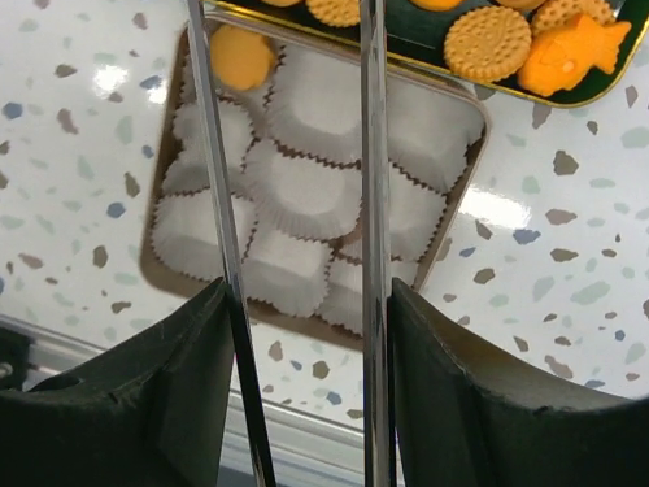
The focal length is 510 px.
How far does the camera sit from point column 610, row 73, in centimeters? 29.6 cm
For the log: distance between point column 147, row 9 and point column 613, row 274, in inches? 14.7 in
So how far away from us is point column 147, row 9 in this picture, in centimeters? 32.1 cm
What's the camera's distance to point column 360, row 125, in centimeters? 32.2 cm
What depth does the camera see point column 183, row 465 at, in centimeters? 8.7 cm
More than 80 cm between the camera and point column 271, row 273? nope
